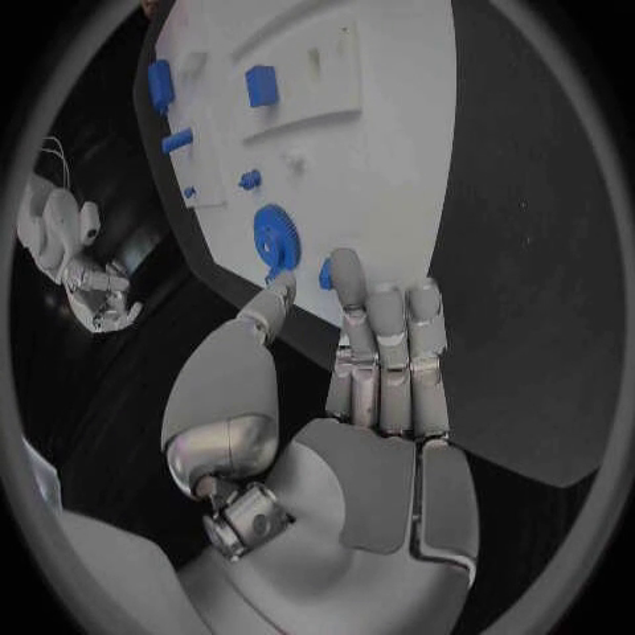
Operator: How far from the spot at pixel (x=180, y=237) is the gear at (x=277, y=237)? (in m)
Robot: approximately 0.534 m
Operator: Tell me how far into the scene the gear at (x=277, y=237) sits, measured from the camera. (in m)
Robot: approximately 0.158 m
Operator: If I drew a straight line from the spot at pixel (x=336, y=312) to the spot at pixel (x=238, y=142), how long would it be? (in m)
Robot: approximately 0.174 m
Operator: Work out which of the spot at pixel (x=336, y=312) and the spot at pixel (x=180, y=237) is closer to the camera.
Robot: the spot at pixel (x=336, y=312)
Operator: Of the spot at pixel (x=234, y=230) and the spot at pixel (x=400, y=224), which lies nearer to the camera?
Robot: the spot at pixel (x=400, y=224)
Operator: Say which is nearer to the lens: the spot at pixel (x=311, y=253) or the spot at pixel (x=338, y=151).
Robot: the spot at pixel (x=338, y=151)
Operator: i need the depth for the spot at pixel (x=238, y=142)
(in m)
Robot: approximately 0.133 m
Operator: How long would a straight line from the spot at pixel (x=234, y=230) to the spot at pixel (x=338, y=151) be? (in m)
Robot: approximately 0.185 m
